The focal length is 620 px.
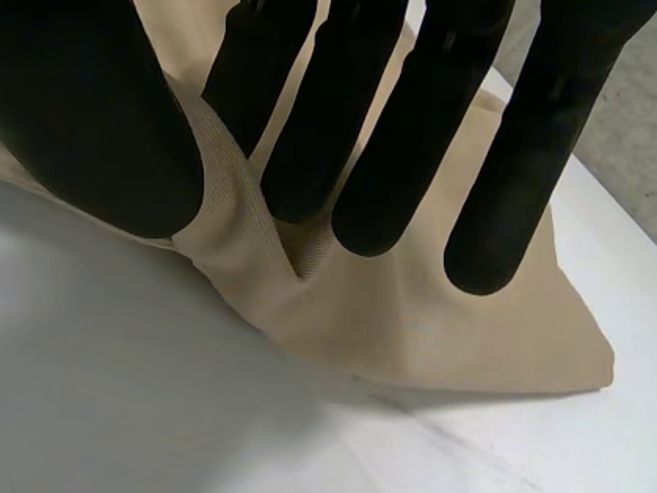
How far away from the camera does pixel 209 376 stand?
16.7 centimetres

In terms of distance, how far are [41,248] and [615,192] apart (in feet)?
1.977

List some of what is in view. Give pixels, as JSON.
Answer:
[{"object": "tan cloth", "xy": [262, 239]}]

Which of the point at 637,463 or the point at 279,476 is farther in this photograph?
the point at 637,463

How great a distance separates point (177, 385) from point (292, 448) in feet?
0.120

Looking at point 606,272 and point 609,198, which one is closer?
point 606,272

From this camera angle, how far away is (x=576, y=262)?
426 millimetres

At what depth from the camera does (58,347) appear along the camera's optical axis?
145 millimetres

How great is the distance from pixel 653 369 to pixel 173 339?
0.325 metres

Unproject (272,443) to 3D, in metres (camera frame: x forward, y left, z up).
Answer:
(0.165, 0.015, -0.053)

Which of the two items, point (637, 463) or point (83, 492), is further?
point (637, 463)

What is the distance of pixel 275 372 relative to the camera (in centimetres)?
18.3

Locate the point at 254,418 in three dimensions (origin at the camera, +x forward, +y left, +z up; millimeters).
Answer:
(167, 20, -47)

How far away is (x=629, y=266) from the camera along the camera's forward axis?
0.508m

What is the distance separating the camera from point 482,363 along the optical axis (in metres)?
0.241

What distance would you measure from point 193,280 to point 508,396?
0.145 metres

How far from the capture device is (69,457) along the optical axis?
13.1cm

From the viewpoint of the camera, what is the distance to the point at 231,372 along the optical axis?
172 mm
